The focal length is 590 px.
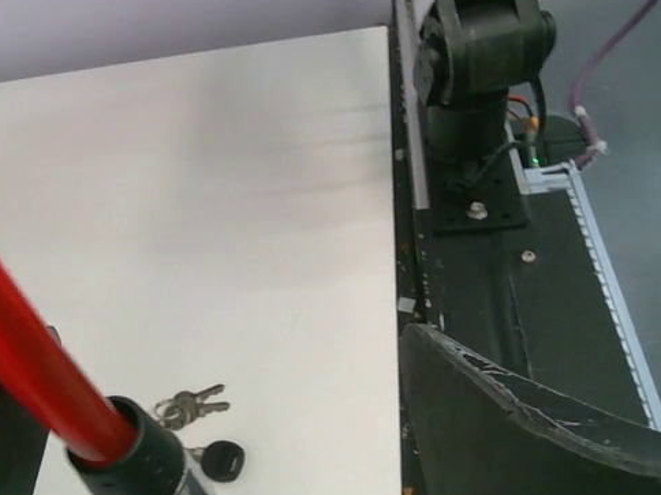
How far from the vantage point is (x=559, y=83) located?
60.2 centimetres

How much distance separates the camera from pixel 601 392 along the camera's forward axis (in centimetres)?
38.3

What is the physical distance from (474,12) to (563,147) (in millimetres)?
164

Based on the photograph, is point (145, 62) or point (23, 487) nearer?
point (23, 487)

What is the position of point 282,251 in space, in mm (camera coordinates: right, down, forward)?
(-43, 4, 499)

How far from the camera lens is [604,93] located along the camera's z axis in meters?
0.58

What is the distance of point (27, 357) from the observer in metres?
0.09

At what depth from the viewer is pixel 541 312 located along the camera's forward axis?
1.399 feet

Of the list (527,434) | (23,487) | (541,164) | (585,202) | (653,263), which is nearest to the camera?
(527,434)

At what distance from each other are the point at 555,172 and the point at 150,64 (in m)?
0.51

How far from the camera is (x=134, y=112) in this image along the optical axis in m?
0.68

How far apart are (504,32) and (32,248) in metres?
0.45

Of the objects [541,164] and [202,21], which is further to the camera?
[202,21]

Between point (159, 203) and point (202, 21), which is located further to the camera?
point (202, 21)

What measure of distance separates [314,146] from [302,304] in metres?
0.19

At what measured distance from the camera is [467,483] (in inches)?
4.33

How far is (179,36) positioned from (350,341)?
1.809ft

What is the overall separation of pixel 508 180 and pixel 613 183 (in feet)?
0.26

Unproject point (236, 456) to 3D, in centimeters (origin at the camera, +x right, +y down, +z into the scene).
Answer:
(-6.2, 13.6, 37.4)

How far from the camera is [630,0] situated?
0.69 metres

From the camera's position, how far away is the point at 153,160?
609mm

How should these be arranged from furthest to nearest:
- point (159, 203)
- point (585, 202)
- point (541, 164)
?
point (159, 203) → point (541, 164) → point (585, 202)

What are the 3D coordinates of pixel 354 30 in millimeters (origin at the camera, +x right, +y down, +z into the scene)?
(25, -263, 731)
